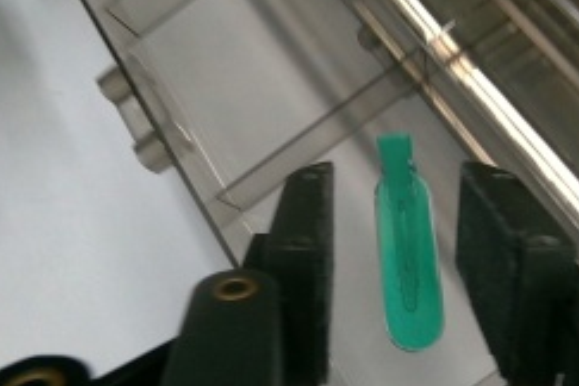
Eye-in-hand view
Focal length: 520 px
Measured end to end, the green tube is approximately 0.04 m.
